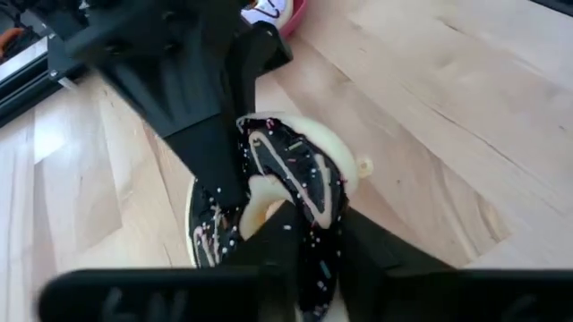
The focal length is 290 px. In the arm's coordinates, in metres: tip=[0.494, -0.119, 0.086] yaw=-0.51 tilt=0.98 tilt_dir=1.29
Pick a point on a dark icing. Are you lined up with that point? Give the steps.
Dark icing: at (318, 267)
Spot straight below the gripper: (315, 214)
Offset right in the image ~ 0.003 m
Offset up in the image ~ -0.022 m
Image right, in the arm's axes = (cos(yaw), sin(yaw)) = (cos(-0.51), sin(-0.51)) = (0.873, -0.488)
Image up, in the arm's axes = (-sin(yaw), cos(yaw)) = (0.488, 0.873)
Move = offset right * image right + offset up * image up = 0.003 * (0.873, -0.488) + (-0.022) * (0.488, 0.873) = (-0.008, -0.021) m
New position = tip + move = (0.494, -0.119) + (-0.008, -0.021) = (0.486, -0.140) m
Distance to move = sqrt((-0.008)**2 + (-0.021)**2) = 0.022 m
Lined up (within 0.02 m)? 0.022 >= 0.02, so no
